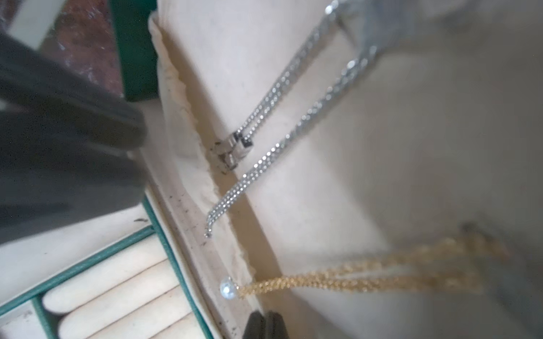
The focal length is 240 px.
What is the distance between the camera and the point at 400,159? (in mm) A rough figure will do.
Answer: 50
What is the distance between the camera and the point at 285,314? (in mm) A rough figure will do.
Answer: 94
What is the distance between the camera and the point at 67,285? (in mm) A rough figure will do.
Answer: 119
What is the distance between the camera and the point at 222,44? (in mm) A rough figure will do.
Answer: 79
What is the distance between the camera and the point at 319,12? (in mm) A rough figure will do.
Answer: 54
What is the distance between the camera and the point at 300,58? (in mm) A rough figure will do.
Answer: 61
